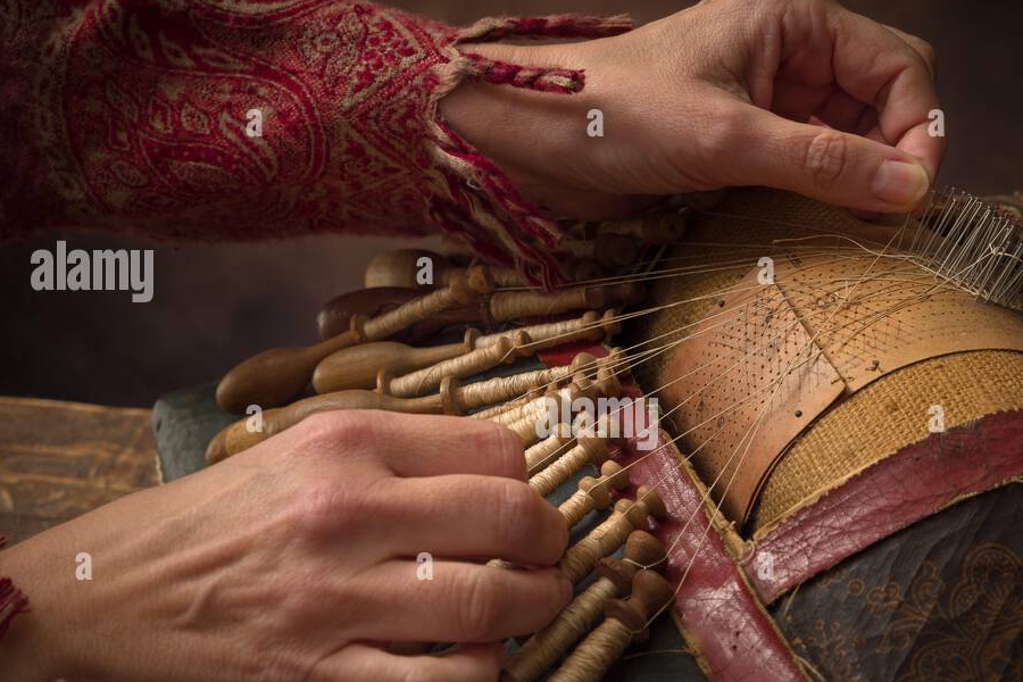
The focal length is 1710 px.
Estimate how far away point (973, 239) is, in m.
0.414
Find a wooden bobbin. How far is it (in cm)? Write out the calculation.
Position in the image: (390, 402)
Endpoints: (213, 438), (609, 373)
Size in the image = √((609 − 213)² + (438 − 373)²) = 401 px
True size ≈ 10.3 cm
Distance from the camera = focal length × true size / size in the image = 1710 × 10.3 / 401 = 43.9 cm
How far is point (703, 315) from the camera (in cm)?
42.2
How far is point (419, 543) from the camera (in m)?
0.353
